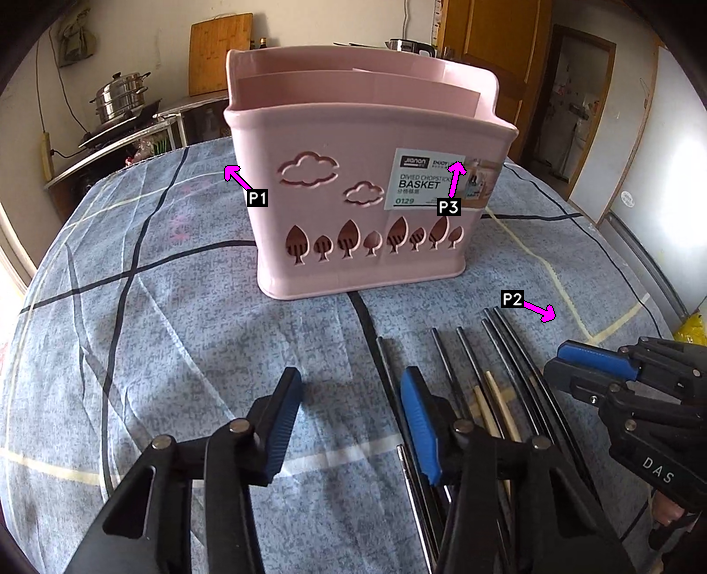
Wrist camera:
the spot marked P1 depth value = 266 millimeters
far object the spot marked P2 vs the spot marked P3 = the spot marked P2
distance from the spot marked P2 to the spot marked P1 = 350 millimeters
